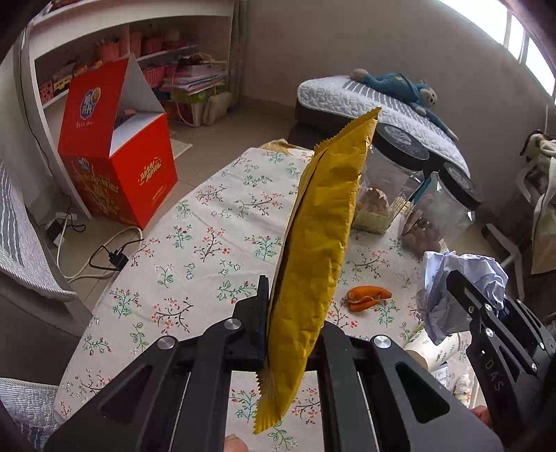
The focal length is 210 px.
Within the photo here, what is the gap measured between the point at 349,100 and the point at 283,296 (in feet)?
1.952

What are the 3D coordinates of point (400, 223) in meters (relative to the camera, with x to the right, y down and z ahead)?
(0.245, -0.013, 0.362)

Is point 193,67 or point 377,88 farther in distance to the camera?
point 193,67

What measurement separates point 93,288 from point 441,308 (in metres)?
0.737

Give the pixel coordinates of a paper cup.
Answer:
[431,348]

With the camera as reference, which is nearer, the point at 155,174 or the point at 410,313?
the point at 410,313

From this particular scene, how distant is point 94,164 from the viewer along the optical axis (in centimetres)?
38.8

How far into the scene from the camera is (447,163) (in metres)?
0.252

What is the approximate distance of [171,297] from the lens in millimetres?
239

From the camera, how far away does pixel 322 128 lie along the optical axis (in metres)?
0.564

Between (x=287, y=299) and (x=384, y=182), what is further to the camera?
(x=384, y=182)

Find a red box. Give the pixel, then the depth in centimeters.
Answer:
[122,163], 41.7 centimeters

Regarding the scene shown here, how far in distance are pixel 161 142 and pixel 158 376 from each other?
0.675 metres

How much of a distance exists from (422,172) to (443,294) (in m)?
0.190

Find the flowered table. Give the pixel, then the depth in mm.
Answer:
(195,236), 297 mm

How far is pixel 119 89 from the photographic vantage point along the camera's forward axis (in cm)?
30.9

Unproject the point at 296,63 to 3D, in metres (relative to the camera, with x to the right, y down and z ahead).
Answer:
(0.123, -0.884, 0.880)

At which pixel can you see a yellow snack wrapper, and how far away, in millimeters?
(323, 223), 65 millimeters

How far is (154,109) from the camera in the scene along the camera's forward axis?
0.499m

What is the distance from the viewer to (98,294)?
43.4 cm

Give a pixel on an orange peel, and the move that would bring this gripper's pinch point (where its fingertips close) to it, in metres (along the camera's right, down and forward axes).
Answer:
(368, 300), offset (0.124, 0.057, 0.121)

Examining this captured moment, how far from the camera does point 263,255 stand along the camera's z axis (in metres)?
0.293
